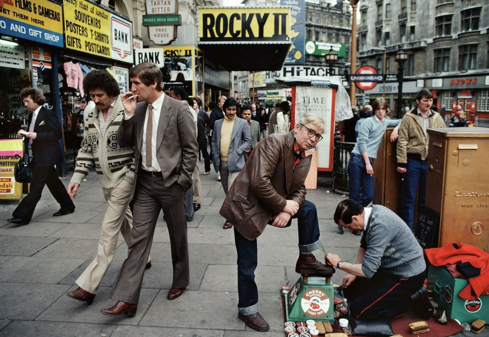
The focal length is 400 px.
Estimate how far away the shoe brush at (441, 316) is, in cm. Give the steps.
Edge pixels: (441, 308), (441, 324)
True size parallel to the image plane: about 13.3 cm
Apparent size = 324 - 308 = 16 px
Depth = focal length * true size / apparent size = 400 * 13.3 / 16 = 332.5 cm
